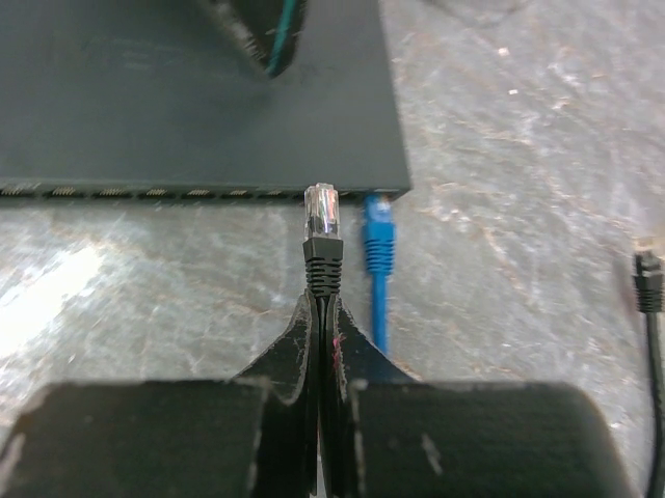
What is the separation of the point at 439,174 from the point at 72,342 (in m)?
0.179

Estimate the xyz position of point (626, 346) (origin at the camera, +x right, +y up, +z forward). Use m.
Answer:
(0.171, -0.056, 0.233)

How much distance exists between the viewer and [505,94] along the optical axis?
0.248m

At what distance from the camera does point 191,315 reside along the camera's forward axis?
15.5 centimetres

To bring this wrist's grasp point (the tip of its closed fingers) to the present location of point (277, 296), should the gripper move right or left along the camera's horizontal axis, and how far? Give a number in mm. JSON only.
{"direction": "left", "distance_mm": 20}

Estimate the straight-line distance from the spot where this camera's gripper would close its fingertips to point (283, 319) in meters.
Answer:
0.026

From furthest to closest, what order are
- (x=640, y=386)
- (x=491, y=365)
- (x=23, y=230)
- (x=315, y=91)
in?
1. (x=640, y=386)
2. (x=491, y=365)
3. (x=315, y=91)
4. (x=23, y=230)

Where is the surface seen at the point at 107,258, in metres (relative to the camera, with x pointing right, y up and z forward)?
(-0.082, -0.003, 0.149)

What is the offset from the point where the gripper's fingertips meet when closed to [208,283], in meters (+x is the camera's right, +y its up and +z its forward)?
(-0.046, 0.007, 0.011)

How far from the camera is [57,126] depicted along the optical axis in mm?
131

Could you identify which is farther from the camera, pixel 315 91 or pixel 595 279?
pixel 595 279

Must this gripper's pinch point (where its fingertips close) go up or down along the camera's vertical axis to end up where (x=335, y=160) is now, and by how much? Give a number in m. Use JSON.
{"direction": "up", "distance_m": 0.057}

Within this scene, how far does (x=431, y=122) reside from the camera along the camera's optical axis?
22.1cm

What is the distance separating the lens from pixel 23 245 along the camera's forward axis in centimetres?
14.1

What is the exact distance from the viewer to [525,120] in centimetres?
24.9

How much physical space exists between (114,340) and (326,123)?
116mm

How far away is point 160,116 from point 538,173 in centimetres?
20.9

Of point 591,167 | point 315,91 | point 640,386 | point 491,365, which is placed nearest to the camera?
point 315,91

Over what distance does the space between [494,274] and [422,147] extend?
7.6cm

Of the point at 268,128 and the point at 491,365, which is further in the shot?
the point at 491,365

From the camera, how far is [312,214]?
15.5 centimetres

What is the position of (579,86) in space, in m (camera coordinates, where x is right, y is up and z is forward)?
(0.171, 0.113, 0.277)

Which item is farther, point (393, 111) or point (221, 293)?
point (393, 111)

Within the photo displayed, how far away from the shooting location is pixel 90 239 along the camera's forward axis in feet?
0.488

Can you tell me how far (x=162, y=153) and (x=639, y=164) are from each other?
1.011 feet

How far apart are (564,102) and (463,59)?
81mm

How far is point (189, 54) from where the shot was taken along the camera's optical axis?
6.04 inches
